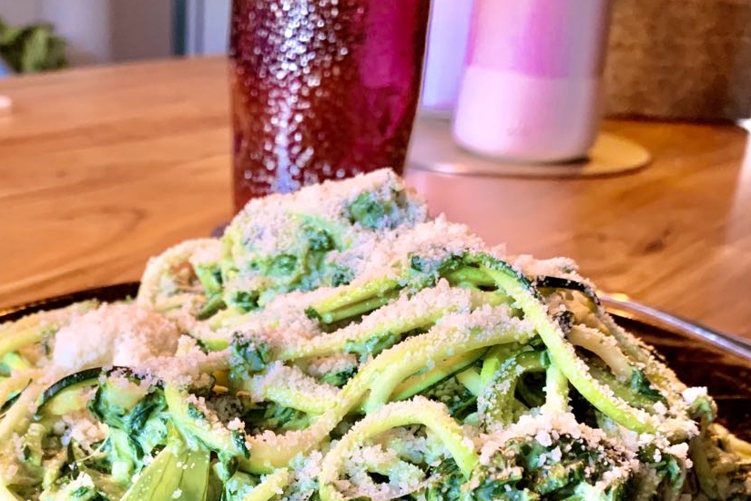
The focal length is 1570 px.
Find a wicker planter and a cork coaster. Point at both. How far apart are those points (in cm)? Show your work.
Wicker planter: pixel (688, 51), depth ≈ 140.4 cm
Cork coaster: pixel (470, 164), depth ≈ 124.0 cm
Gap across the image ≈ 25.5 cm
Depth gap = 140.4 - 124.0 = 16.4 cm
Total distance = √(gap across the image² + depth gap²) = √(25.5² + 16.4²) = 30.3 cm
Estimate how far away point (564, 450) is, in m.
0.681
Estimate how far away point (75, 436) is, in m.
0.736
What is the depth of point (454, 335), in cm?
70.9
